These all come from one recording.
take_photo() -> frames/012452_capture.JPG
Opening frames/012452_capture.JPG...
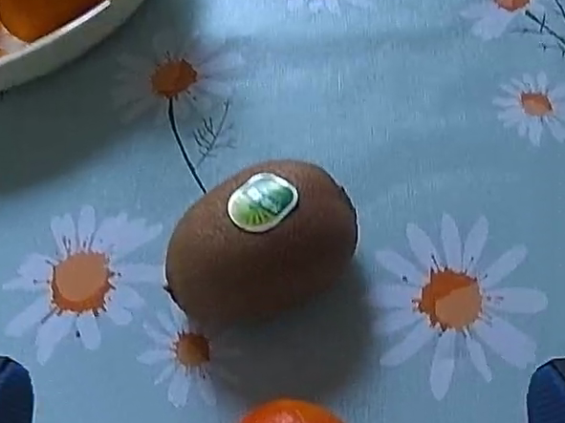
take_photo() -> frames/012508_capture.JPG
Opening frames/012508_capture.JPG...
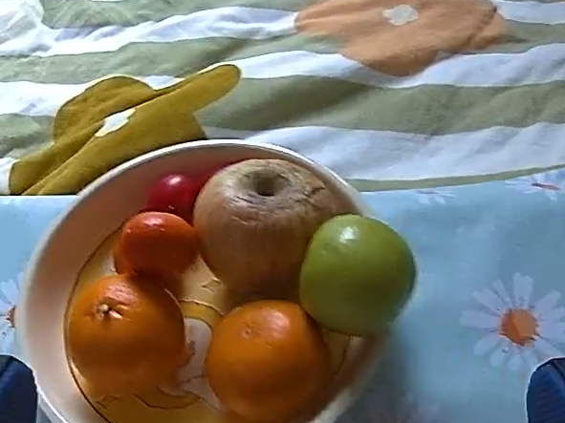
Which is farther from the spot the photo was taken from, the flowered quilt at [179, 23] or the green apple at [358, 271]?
The flowered quilt.

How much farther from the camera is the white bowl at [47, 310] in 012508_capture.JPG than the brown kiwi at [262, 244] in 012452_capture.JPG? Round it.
13 cm.

